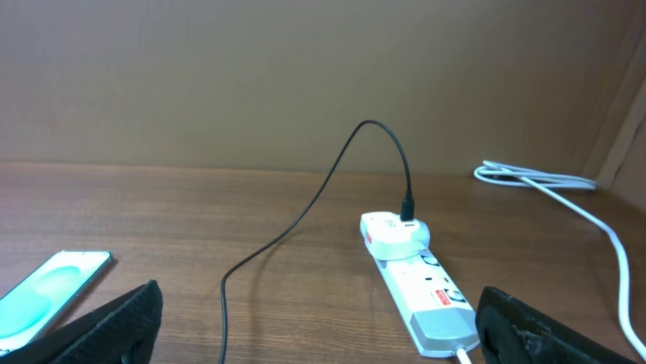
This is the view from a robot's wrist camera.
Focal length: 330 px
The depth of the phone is three hundred fifteen millimetres.
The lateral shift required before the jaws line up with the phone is two hundred seventy-seven millimetres left.
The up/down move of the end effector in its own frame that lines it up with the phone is one hundred sixty-seven millimetres down.
